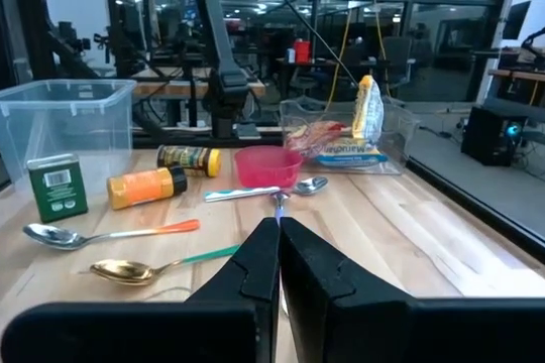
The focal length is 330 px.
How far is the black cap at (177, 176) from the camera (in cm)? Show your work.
Actual size ≈ 4.1 cm
Edge pixels: (175, 166), (181, 191)
Size in pixels = √((181 - 175)² + (191 - 166)²) = 26 px
Depth = focal length × actual size / size in pixels = 330 × 4.1 / 26 = 52.0 cm
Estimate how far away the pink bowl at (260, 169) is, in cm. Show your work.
Actual size ≈ 11.1 cm
Edge pixels: (236, 166), (300, 166)
Size in pixels = 300 - 236 = 64 px
Depth = focal length × actual size / size in pixels = 330 × 11.1 / 64 = 57.2 cm
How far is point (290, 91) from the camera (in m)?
4.990
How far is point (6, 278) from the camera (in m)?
0.333
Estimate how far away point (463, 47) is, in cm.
480.8
